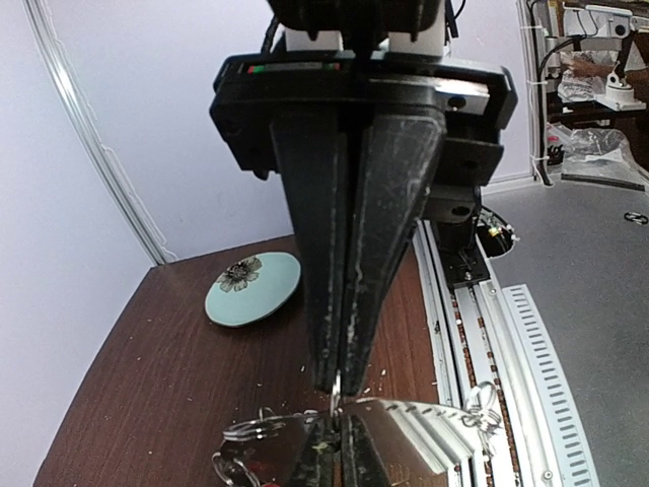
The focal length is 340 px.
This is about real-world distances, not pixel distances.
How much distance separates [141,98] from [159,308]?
0.484 m

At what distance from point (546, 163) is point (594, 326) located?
428 millimetres

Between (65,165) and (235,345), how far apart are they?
605 millimetres

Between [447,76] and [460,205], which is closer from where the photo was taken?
[447,76]

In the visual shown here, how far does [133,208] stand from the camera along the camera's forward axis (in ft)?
2.669

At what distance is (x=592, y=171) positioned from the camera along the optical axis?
602 mm

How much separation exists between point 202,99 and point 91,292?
0.508 m

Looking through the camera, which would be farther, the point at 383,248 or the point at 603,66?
the point at 603,66

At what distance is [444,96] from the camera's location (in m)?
0.094

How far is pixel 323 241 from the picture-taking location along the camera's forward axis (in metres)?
0.087

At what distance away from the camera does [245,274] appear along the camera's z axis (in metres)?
0.678

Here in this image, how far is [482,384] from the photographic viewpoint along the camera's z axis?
36.5cm

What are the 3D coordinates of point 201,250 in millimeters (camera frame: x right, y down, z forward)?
(-372, -10, 904)

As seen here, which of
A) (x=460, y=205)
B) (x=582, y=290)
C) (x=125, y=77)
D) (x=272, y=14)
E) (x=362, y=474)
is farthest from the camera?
(x=125, y=77)

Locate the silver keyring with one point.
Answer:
(485,414)

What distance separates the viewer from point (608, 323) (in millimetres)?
350

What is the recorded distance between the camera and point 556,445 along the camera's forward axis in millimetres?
268

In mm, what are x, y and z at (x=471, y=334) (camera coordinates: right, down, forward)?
(184, 109, 427)

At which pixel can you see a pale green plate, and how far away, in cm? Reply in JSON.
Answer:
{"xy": [253, 289], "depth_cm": 63.7}
